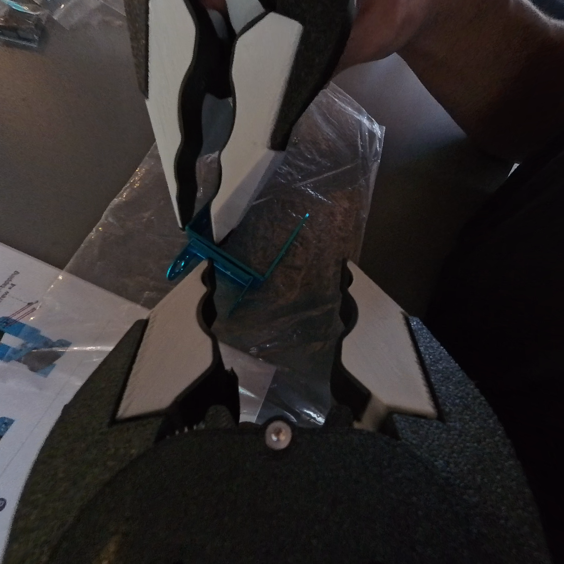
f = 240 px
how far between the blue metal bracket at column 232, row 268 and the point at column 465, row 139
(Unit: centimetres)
Straight line: 30.9 cm.
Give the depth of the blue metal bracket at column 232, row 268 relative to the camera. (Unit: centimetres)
The blue metal bracket at column 232, row 268 sits about 14.4 cm away.
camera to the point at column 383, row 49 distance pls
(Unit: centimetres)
It's roughly 14.5 cm from the lens.
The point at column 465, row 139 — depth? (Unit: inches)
That's 10.6 in.
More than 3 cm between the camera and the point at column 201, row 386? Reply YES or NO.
YES
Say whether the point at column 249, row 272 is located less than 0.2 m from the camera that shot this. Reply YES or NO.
YES
